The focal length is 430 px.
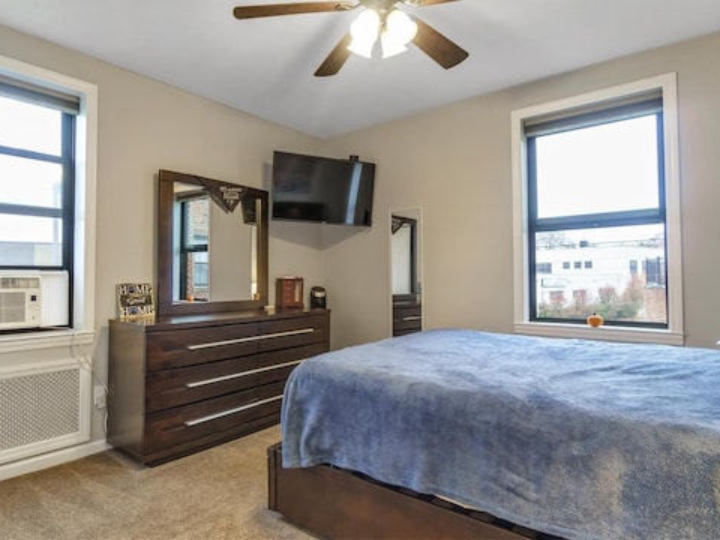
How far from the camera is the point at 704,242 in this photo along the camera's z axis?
8.74 ft

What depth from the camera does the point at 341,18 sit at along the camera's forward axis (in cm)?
235

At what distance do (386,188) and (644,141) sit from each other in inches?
76.1

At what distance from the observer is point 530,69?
3026 mm

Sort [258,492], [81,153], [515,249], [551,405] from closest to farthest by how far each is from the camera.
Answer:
[551,405]
[258,492]
[81,153]
[515,249]

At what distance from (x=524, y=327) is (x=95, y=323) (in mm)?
2978

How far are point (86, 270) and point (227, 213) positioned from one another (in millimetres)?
1174

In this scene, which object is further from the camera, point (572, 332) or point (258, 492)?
point (572, 332)

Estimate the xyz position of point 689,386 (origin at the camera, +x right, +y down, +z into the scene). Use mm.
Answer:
(1132, 403, 1566)

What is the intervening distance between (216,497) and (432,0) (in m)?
2.55

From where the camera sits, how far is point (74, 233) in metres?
2.71

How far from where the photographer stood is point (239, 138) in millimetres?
3634

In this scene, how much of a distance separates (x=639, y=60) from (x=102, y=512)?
4.01m

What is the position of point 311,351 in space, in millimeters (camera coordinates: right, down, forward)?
(-422, 688, 3581)

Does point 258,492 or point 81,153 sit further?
point 81,153

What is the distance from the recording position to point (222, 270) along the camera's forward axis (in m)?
3.44

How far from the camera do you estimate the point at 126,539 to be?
5.81ft

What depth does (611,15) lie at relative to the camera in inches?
95.8

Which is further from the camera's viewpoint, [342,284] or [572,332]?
[342,284]

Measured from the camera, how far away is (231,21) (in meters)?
2.35

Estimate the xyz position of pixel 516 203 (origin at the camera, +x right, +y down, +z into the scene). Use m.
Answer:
(1.15, -0.50, 3.27)

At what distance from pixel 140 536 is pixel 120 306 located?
149 cm

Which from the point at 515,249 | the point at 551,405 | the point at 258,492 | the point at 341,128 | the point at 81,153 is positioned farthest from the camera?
the point at 341,128
